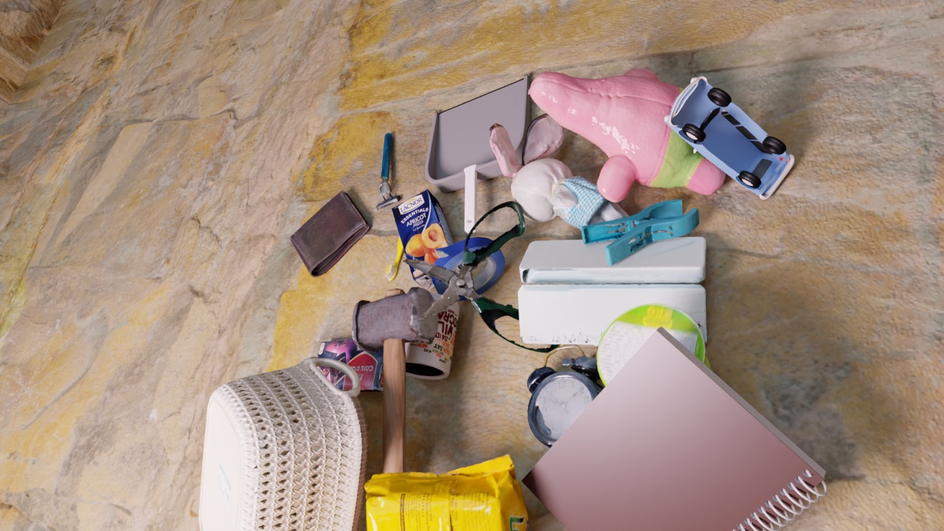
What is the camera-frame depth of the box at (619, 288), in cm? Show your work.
Edges: (517, 295), (706, 291)
True size across the line of sight ≈ 20.5 cm
Size in the image = √((706 − 517)² + (295 − 291)²) = 189 px
Focal length ≈ 680 px
Depth = focal length × true size ÷ size in the image = 680 × 20.5 ÷ 189 = 73.8 cm
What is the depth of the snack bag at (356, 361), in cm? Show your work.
Edges: (317, 356), (382, 356)
True size across the line of sight ≈ 8.7 cm
Size in the image = 382 − 317 = 65 px
Depth = focal length × true size ÷ size in the image = 680 × 8.7 ÷ 65 = 91.0 cm
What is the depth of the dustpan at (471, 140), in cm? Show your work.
Edges: (528, 77), (434, 186)
True size across the line of sight ≈ 20.4 cm
Size in the image = √((528 − 434)² + (186 − 77)²) = 144 px
Depth = focal length × true size ÷ size in the image = 680 × 20.4 ÷ 144 = 96.3 cm
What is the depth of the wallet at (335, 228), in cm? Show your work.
Edges: (302, 260), (358, 209)
True size across the line of sight ≈ 11.9 cm
Size in the image = √((358 − 302)² + (260 − 209)²) = 76 px
Depth = focal length × true size ÷ size in the image = 680 × 11.9 ÷ 76 = 106.5 cm
